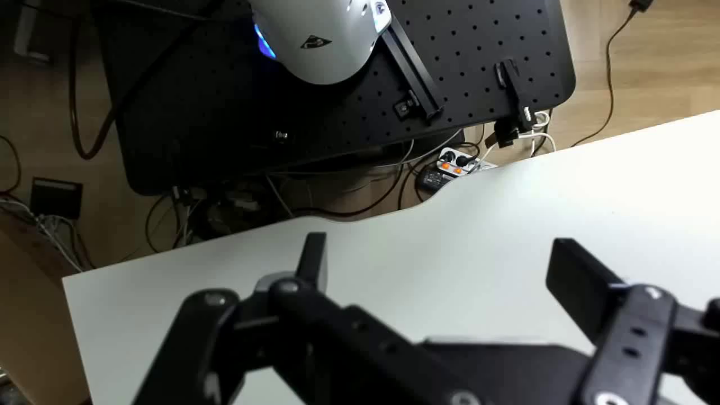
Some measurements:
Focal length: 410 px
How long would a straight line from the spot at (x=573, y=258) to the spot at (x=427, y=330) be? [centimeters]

57.5cm

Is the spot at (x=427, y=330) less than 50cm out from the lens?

nope

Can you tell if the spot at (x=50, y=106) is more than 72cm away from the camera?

yep

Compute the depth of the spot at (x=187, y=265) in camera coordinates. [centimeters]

72.5cm

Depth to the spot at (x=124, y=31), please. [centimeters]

64.9cm

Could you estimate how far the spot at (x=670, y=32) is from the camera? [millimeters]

1409mm

